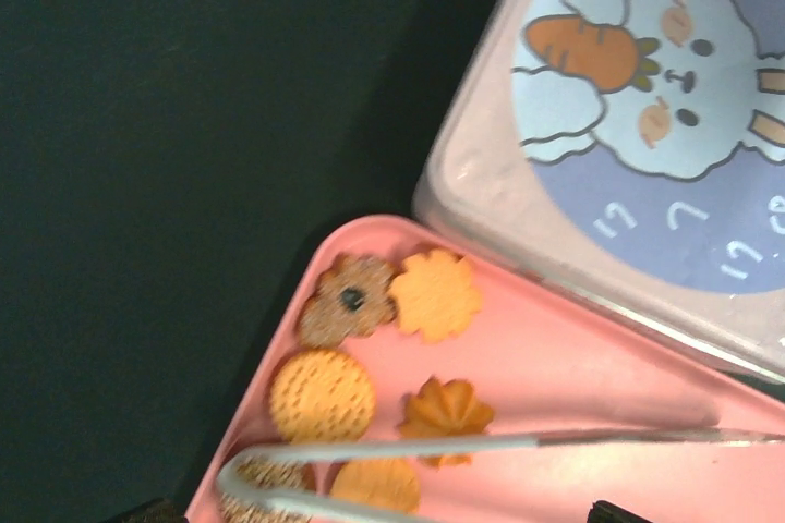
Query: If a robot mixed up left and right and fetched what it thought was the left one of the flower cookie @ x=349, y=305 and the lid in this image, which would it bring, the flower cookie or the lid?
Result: the lid
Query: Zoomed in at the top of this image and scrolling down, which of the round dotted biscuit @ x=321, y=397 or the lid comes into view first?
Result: the lid
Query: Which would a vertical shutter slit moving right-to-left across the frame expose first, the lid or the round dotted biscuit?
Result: the lid
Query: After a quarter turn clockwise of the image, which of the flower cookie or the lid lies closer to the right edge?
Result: the lid
